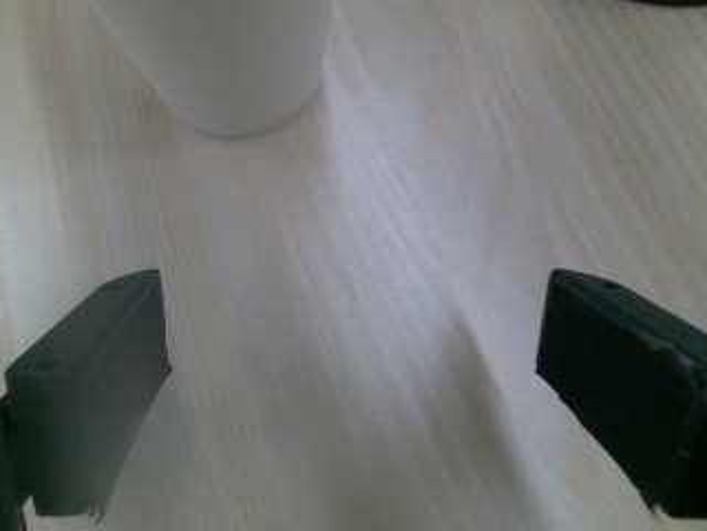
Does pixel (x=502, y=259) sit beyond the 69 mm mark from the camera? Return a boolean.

True

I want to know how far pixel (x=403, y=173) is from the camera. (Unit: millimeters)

About 144 mm.

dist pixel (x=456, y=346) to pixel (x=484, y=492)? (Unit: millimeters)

About 36 mm.

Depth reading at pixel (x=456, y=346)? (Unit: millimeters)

About 131 mm.

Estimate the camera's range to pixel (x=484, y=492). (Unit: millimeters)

About 122 mm.

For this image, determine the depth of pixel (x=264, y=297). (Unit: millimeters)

About 131 mm.

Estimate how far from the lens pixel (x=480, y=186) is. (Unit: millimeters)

About 145 mm.

